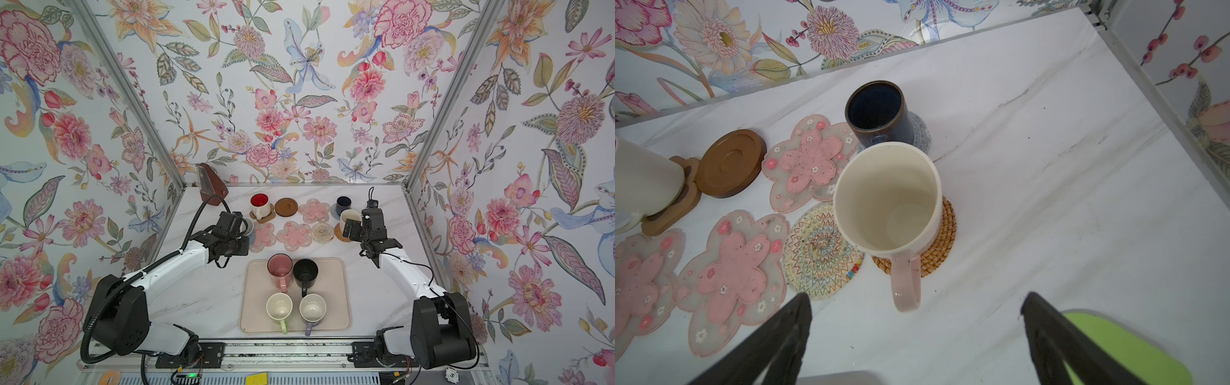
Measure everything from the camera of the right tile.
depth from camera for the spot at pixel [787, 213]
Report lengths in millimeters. Along the camera's viewing axis, the spot at pixel [787, 213] is 289 millimeters out.
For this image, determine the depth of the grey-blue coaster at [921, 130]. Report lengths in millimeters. The grey-blue coaster at [921, 130] is at a depth of 298 millimeters.
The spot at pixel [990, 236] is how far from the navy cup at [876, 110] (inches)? The navy cup at [876, 110] and the spot at pixel [990, 236] are 7.3 inches apart.
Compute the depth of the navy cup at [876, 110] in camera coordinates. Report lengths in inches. In camera coordinates, the navy cup at [876, 110] has a depth of 9.9 inches.
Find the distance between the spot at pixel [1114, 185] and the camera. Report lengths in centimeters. In this image, the depth of the spot at pixel [1114, 185] is roughly 23.3 centimeters.
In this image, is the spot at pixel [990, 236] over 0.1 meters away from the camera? yes
